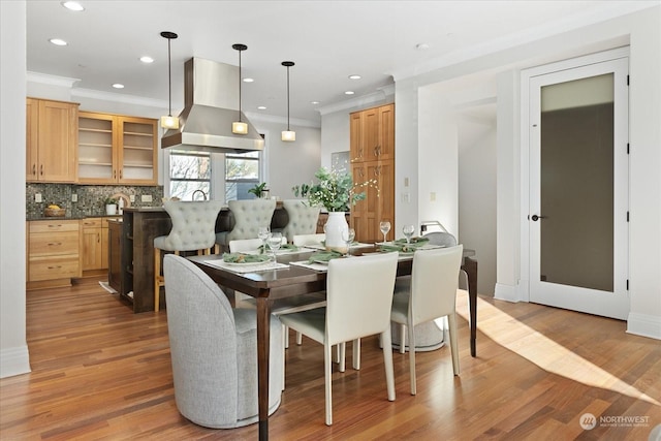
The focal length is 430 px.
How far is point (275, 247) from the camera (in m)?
2.352
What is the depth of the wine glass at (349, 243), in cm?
265.0
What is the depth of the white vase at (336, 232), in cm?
267.4
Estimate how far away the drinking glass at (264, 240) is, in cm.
245.1
